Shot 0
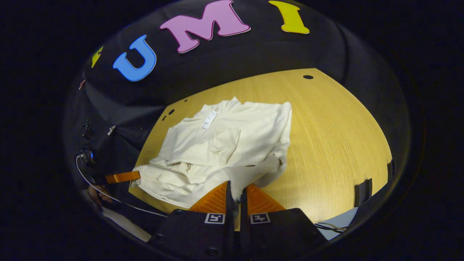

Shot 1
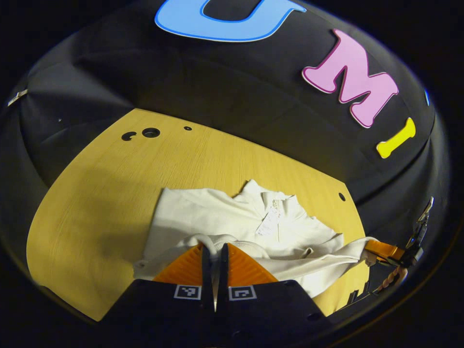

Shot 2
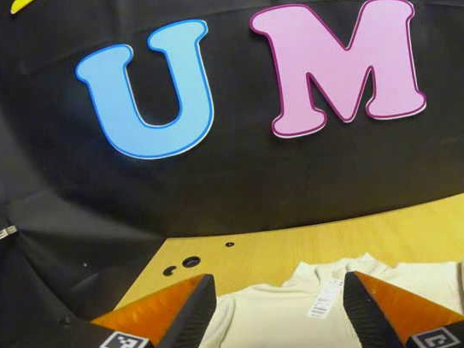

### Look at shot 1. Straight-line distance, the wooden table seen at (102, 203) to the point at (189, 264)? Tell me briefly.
About 252 millimeters apart.

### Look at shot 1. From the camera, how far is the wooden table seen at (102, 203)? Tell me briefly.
I'd say 215 millimeters.

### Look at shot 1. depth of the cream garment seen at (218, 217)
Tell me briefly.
285 millimeters or so.

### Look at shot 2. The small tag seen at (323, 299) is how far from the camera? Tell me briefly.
Its depth is about 449 millimeters.

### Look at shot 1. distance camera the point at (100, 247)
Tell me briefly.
Its depth is about 160 millimeters.

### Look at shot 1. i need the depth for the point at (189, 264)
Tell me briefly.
It's 90 millimeters away.

